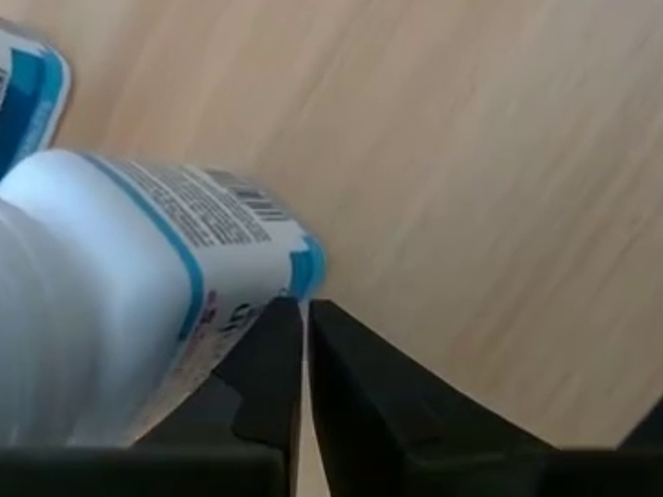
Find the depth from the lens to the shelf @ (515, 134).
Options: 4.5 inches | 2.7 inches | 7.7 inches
4.5 inches
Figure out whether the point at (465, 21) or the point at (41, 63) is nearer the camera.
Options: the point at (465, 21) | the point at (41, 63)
the point at (465, 21)
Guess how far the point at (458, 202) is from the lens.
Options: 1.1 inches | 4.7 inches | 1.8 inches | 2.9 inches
4.7 inches
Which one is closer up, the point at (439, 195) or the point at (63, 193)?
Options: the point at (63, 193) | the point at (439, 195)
the point at (63, 193)
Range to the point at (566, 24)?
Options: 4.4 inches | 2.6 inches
4.4 inches
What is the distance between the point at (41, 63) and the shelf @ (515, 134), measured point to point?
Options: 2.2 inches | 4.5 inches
4.5 inches
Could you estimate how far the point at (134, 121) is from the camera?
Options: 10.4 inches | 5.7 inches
5.7 inches
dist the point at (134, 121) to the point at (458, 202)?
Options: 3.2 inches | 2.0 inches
3.2 inches
